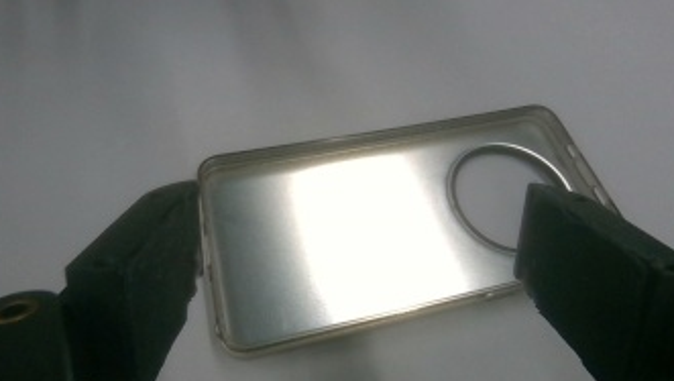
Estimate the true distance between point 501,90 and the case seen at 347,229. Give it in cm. 11.9 cm
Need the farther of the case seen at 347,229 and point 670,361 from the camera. The case seen at 347,229
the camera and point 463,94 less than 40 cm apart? Yes
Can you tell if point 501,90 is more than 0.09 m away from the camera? Yes
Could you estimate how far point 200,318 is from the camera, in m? 0.156 m
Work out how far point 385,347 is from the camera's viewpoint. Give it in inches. 6.3 in
